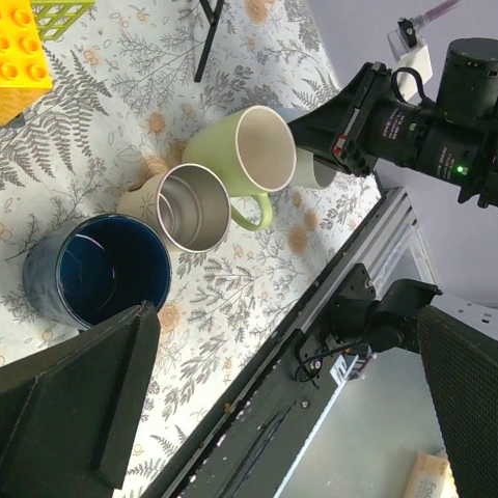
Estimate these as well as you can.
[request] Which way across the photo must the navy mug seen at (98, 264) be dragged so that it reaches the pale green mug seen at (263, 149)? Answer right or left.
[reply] right
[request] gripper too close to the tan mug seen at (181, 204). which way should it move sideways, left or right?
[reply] right
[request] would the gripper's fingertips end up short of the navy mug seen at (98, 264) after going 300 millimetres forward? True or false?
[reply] false
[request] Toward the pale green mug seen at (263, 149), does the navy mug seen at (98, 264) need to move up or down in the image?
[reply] up
